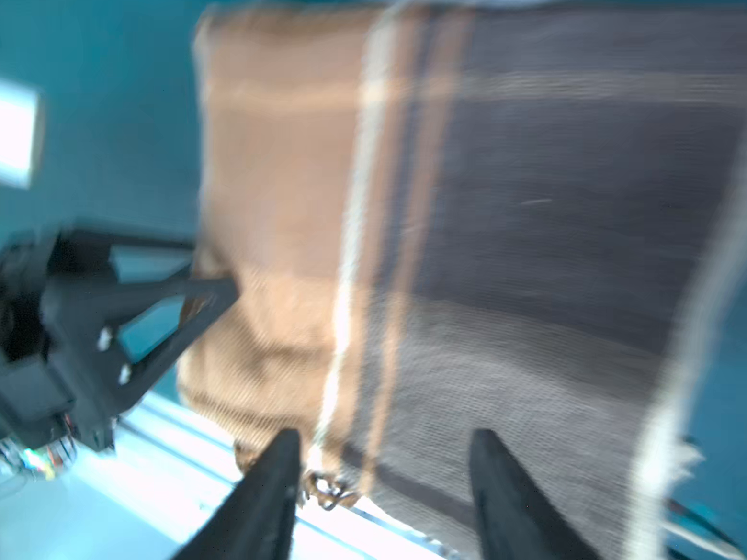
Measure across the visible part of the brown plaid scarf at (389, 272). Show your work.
Real size: about 27.0 cm
Edges: (196, 263), (734, 290)
Size in pixels = sqrt((734 - 196)^2 + (290 - 263)^2) = 539 px
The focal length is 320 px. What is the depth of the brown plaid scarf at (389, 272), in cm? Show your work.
Depth = focal length * real size / size in pixels = 320 * 27.0 / 539 = 16.0 cm
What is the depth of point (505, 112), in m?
0.150
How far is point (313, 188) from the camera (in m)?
0.176
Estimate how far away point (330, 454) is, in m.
0.195
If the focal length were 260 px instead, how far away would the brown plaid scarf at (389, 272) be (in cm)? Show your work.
Depth = focal length * real size / size in pixels = 260 * 27.0 / 539 = 13.0 cm
